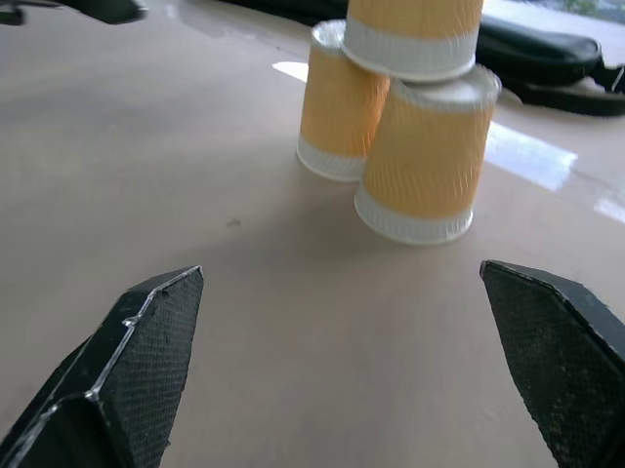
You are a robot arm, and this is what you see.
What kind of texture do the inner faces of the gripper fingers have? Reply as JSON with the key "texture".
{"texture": "fine grid-like texture"}
What is the Euclidean distance between the spot at (541, 54) and the pyramid at (410, 126)?
Approximately 26.5 cm.
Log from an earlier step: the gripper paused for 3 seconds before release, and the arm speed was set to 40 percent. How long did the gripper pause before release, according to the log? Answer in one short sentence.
The gripper paused for 3 seconds.
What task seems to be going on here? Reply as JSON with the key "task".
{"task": "stacking cups"}
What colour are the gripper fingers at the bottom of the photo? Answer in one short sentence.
The gripper fingers are black.
